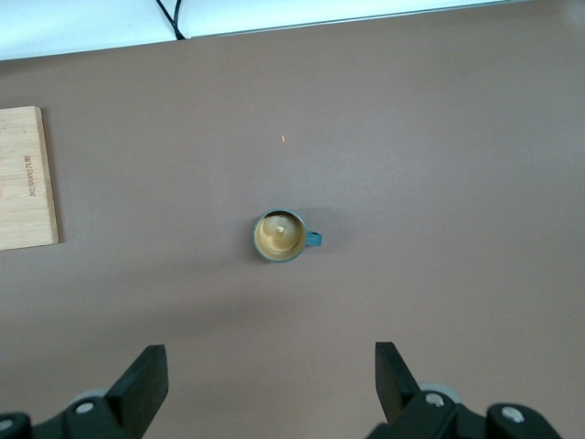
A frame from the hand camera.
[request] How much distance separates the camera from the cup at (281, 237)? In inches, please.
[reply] about 24.5 inches
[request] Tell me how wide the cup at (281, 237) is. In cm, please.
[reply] about 9.0 centimetres
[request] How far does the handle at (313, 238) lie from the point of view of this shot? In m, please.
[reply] about 0.613 metres
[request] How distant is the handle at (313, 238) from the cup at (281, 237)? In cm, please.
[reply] about 5.8 centimetres
